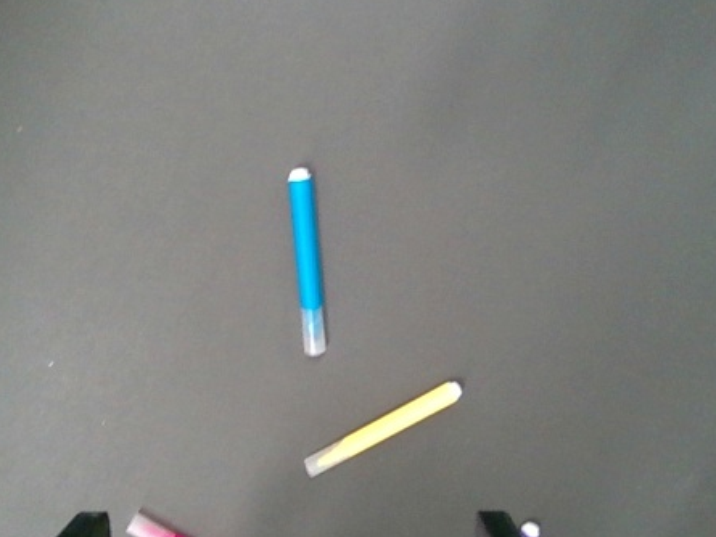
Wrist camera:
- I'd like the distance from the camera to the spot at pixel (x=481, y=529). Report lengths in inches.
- It's 5.5 inches away.
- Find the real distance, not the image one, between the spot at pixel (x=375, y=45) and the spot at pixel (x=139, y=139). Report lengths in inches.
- About 6.7 inches apart.
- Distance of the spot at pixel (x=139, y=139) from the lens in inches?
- I'd say 16.6 inches.
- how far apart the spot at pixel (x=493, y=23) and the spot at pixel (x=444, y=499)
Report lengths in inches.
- The distance is about 14.2 inches.
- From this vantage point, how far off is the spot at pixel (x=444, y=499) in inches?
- It's roughly 19.7 inches from the lens.
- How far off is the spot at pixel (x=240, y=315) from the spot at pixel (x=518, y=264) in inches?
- Estimated: 8.2 inches.
